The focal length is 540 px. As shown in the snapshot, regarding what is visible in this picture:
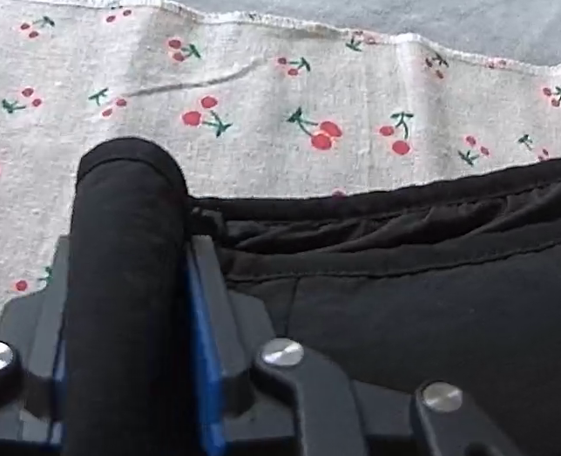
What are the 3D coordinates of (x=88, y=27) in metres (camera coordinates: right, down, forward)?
(-0.069, -0.073, 0.177)

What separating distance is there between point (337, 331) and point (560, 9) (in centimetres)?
21.7

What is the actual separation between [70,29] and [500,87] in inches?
6.66

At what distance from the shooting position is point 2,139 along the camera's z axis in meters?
0.147

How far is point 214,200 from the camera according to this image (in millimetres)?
147

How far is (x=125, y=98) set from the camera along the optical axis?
6.37 inches

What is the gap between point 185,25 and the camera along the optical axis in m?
0.183

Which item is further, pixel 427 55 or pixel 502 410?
pixel 427 55

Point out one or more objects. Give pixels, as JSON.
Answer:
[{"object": "black garment", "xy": [544, 313]}]

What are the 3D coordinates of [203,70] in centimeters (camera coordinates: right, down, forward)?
(-2.5, -5.3, 17.4)

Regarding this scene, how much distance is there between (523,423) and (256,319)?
7.7 centimetres

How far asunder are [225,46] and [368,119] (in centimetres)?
5.7

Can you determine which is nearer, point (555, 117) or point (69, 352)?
point (69, 352)

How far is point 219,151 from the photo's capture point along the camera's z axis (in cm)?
15.9

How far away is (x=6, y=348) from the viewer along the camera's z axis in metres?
0.077

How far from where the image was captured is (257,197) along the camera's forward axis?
15.4 cm

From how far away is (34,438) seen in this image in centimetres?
6.8

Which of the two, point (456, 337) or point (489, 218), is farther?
point (489, 218)
